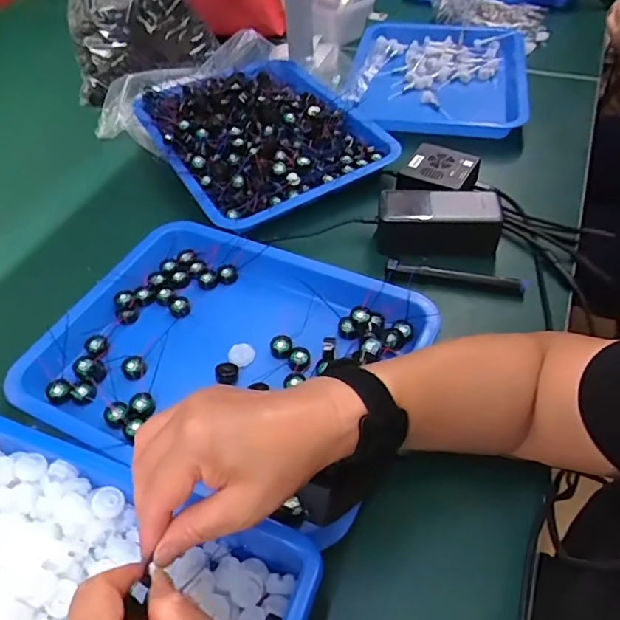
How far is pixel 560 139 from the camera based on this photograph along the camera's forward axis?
783 millimetres

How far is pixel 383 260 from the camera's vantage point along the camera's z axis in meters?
0.617

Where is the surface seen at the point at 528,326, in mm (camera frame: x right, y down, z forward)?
(228, 17, 555)

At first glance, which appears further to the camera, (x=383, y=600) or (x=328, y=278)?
(x=328, y=278)

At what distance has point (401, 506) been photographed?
16.52 inches

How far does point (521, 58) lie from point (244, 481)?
3.083 feet

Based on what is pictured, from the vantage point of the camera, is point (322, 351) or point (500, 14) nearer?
point (322, 351)

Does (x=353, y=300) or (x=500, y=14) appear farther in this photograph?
(x=500, y=14)

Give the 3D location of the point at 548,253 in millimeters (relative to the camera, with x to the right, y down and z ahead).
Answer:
(261, -62, 584)

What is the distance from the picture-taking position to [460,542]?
16.10 inches

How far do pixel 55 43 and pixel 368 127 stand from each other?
26.93 inches

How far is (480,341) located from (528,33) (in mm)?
863

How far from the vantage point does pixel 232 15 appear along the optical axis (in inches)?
38.94

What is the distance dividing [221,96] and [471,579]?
2.051 feet

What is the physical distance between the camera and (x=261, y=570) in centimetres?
36.4

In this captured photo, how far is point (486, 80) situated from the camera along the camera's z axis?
0.892 meters

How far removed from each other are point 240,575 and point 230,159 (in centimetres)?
47.2

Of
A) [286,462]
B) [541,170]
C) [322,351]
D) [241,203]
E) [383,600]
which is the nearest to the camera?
[286,462]

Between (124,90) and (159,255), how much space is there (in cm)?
33.6

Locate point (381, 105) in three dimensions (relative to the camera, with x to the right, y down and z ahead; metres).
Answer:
(0.108, -0.306, 0.801)

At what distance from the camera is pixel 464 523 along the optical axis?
41.3 cm

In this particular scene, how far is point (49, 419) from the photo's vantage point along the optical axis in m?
0.448

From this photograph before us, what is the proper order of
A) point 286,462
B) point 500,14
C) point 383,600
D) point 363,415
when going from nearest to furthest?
point 286,462 → point 363,415 → point 383,600 → point 500,14
